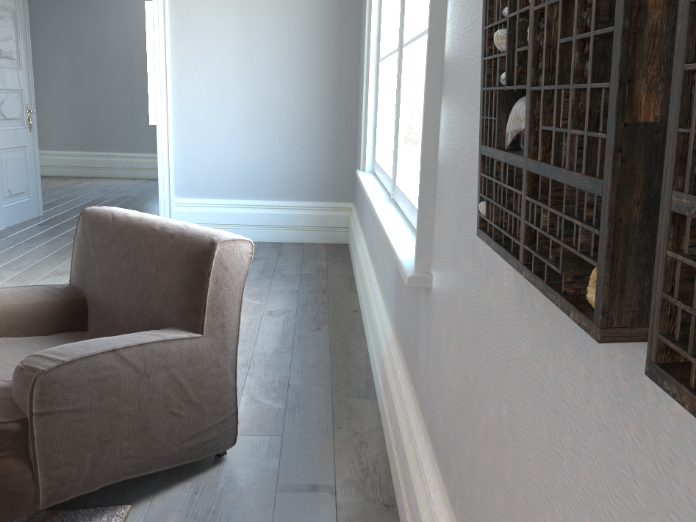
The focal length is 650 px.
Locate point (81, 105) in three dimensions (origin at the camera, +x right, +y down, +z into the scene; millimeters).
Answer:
(-3765, -2194, 9200)

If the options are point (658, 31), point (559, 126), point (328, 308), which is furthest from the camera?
point (328, 308)

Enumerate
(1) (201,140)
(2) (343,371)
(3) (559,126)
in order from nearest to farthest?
(3) (559,126)
(2) (343,371)
(1) (201,140)

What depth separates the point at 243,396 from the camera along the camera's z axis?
2742mm

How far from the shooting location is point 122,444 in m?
1.87

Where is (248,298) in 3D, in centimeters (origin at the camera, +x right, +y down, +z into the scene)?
(-62, 23, 406)

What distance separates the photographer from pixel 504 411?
106 cm

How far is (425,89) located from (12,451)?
1.38 metres

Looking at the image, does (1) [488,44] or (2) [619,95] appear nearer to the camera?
(2) [619,95]

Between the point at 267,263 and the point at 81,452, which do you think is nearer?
the point at 81,452

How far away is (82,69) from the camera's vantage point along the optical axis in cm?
908

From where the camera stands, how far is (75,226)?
5.98 m

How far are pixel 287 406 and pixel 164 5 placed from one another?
12.4ft

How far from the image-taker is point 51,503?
1.74m

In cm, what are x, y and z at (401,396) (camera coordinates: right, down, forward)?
(17, 44, 211)

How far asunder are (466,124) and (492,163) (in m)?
0.45

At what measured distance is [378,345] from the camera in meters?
2.76

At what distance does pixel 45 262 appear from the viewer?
15.5ft

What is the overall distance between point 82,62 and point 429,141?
8688mm

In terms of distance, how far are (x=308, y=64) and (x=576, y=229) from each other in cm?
498

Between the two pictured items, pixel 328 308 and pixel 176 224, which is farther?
pixel 328 308

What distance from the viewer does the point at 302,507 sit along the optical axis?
6.63ft

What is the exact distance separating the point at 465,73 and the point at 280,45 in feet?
13.8
